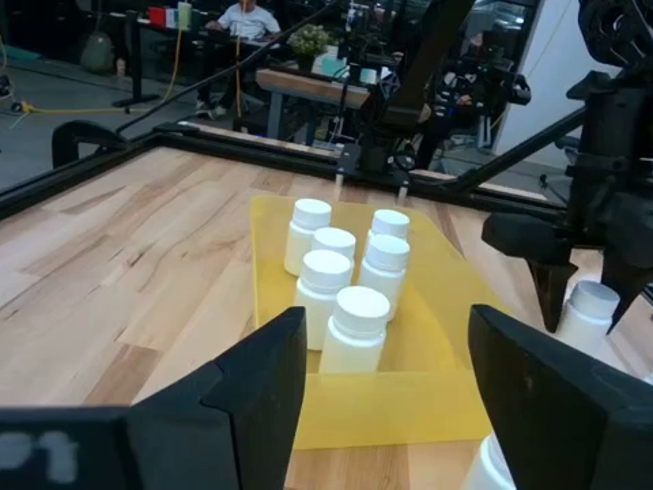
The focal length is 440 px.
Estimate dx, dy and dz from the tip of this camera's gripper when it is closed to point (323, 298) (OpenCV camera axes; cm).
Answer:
(-1.9, 1.9, 21.2)

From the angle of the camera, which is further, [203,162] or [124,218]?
[203,162]

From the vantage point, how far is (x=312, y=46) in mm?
1971

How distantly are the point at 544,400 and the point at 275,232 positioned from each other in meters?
0.389

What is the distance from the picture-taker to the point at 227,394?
0.212ft

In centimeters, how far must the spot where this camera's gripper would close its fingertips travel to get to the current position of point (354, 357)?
17.7

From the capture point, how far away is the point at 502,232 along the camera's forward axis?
0.350 metres

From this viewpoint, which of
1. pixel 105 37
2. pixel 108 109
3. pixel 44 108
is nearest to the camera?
pixel 44 108

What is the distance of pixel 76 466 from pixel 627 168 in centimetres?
38.8

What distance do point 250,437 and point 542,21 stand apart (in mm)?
4147

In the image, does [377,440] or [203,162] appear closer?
[377,440]

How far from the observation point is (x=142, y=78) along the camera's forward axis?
412.2cm

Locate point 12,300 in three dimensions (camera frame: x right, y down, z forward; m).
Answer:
(-0.235, 0.041, 0.342)

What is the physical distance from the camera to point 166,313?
1.172ft

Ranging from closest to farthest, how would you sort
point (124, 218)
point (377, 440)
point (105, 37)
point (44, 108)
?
point (377, 440), point (124, 218), point (44, 108), point (105, 37)

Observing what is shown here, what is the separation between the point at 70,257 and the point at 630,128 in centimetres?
47.9

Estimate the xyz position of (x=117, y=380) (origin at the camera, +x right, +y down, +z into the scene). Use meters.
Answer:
(-0.134, 0.087, 0.288)

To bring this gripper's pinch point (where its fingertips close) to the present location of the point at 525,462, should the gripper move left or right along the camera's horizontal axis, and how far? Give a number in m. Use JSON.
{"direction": "right", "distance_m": 0.019}

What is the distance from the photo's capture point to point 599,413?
0.056 metres

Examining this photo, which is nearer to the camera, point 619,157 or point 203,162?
point 619,157

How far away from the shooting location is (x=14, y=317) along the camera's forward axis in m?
0.326

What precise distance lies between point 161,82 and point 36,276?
4.214 meters

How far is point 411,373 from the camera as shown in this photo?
9.48 inches

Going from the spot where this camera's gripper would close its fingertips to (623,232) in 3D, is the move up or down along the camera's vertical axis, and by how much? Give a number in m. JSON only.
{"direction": "up", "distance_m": 0.030}

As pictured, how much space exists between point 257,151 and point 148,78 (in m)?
3.915

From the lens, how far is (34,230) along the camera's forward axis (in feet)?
1.439

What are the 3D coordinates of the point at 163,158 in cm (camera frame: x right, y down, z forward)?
(-24.8, -13.3, 69.2)
